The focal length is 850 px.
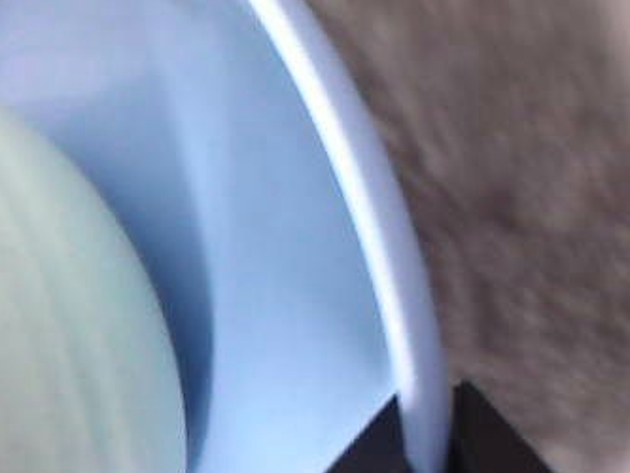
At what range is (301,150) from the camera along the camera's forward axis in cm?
13.2

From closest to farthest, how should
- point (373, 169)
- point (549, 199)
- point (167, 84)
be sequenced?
point (373, 169) → point (549, 199) → point (167, 84)

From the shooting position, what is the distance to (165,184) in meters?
0.159

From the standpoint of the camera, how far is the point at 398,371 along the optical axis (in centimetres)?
9.4

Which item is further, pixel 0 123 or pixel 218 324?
pixel 218 324

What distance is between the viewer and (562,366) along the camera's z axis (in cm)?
13.5

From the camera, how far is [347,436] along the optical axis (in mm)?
132

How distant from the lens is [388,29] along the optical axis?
0.149 m

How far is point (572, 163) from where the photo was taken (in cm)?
12.8

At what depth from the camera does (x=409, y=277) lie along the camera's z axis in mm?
95

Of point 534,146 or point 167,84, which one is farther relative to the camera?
point 167,84

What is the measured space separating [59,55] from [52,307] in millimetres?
74

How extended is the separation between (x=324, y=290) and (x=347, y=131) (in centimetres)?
4.3

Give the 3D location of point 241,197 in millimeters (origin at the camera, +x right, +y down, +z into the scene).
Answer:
(-12, -7, 146)

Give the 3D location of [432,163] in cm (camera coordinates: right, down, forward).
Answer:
(2.0, -1.3, 14.6)

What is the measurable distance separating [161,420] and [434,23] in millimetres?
77

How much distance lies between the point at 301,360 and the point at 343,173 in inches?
2.03

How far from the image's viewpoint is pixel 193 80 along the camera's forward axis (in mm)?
148

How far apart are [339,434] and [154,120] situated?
0.215 feet

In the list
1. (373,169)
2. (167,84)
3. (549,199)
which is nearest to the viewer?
(373,169)

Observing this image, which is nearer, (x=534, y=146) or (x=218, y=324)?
(x=534, y=146)

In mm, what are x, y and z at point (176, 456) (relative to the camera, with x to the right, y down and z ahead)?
(-21, 34, 137)

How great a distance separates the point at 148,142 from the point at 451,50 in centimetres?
5.8
